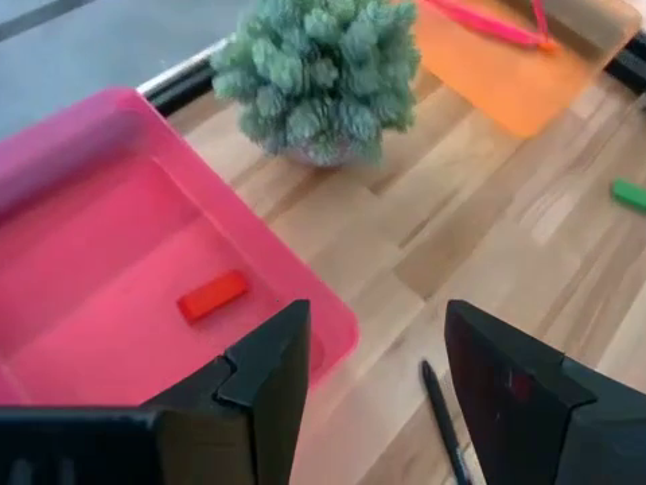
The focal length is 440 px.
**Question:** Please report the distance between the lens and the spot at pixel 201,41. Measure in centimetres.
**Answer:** Somewhere near 163.2 centimetres.

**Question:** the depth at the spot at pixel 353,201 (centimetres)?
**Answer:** The camera is 38.2 centimetres from the spot at pixel 353,201.

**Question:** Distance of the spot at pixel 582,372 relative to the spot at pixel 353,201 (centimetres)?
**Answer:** Approximately 32.0 centimetres.

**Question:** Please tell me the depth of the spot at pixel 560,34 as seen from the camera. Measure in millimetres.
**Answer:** Depth: 501 millimetres.

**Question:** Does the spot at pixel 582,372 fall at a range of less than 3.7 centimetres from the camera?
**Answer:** no

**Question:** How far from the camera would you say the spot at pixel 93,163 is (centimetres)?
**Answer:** Approximately 35.7 centimetres.

